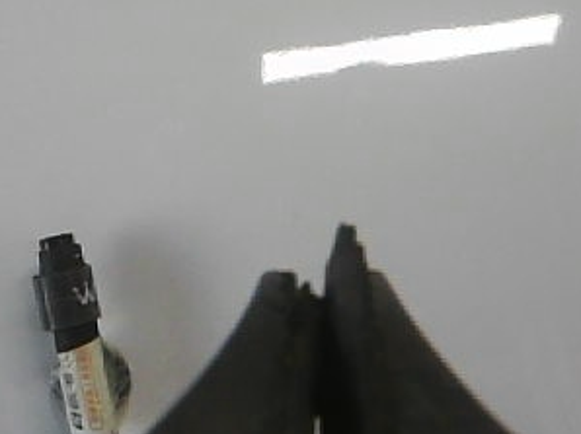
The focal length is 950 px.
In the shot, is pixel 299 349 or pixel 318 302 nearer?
pixel 299 349

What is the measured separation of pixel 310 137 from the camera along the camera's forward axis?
394 mm

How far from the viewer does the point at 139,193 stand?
15.38 inches

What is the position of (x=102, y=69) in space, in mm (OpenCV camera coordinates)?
(-76, -60, 385)

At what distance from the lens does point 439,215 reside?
40.0 centimetres

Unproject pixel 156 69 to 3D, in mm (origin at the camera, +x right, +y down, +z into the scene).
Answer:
(-54, -60, 387)

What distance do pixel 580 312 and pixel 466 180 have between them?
7.4cm

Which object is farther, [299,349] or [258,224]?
[258,224]

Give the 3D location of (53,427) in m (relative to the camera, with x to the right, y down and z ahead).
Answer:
(-0.094, 0.083, 0.396)

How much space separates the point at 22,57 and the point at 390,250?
169 mm

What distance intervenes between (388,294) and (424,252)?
290 millimetres

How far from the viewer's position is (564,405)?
41.1 centimetres

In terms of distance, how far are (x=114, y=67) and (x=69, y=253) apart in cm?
7.7

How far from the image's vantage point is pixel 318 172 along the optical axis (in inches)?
15.56

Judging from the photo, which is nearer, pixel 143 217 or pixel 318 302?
pixel 318 302

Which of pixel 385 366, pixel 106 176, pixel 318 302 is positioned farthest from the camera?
pixel 106 176

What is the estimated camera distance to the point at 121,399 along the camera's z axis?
0.39 m

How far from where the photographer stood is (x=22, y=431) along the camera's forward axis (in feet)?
1.29

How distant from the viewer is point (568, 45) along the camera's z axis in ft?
1.30

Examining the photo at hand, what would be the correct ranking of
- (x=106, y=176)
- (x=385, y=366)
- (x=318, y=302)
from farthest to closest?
(x=106, y=176)
(x=318, y=302)
(x=385, y=366)

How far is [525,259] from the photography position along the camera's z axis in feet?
1.33

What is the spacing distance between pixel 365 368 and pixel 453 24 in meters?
0.32

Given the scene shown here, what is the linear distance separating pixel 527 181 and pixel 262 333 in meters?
0.31
